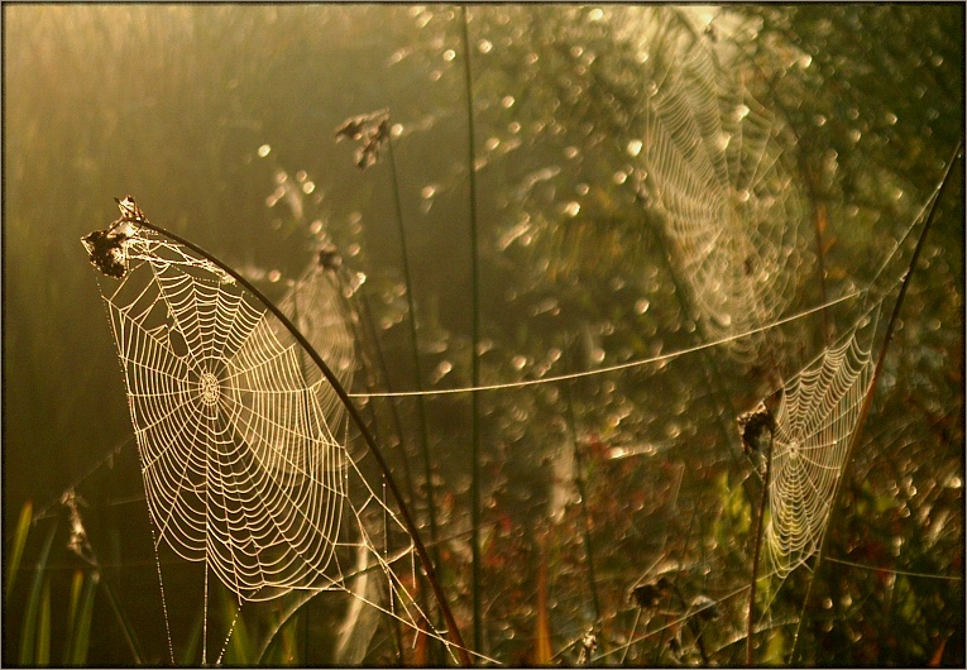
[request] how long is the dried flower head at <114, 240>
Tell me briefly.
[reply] I make the dried flower head at <114, 240> about 50 mm.
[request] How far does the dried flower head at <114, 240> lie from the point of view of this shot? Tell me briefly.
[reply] Estimated at 837 mm.
